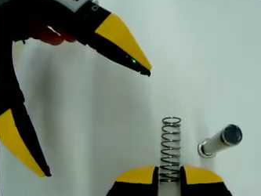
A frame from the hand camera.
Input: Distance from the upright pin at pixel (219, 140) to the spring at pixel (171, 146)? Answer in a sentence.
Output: The segment joining the spring at pixel (171, 146) and the upright pin at pixel (219, 140) has a length of 5.5 cm.
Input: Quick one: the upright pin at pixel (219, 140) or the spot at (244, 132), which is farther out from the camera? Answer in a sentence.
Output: As for the spot at (244, 132) and the upright pin at pixel (219, 140), the farther away is the spot at (244, 132).
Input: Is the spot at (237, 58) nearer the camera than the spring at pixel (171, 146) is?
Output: No.
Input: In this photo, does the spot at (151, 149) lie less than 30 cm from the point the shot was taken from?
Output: Yes.
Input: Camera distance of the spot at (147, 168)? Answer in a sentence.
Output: The spot at (147, 168) is at a depth of 10.7 cm.
